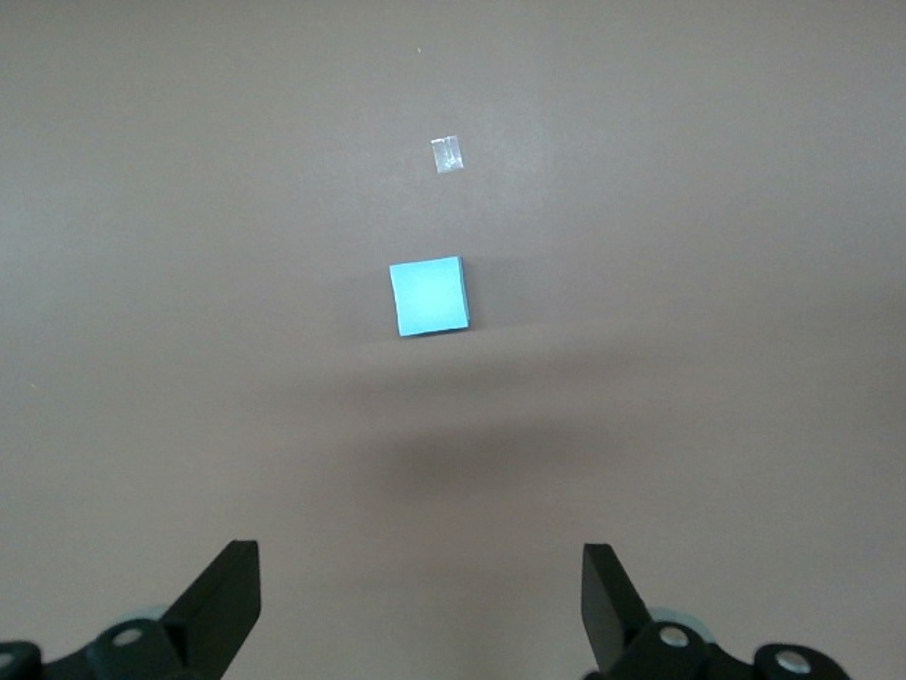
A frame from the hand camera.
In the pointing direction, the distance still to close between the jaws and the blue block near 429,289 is 30.7 centimeters.
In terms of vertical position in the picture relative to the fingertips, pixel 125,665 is further down.
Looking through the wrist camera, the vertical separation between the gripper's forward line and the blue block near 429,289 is 8.3 centimeters up.
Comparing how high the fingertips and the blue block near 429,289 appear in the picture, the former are lower.
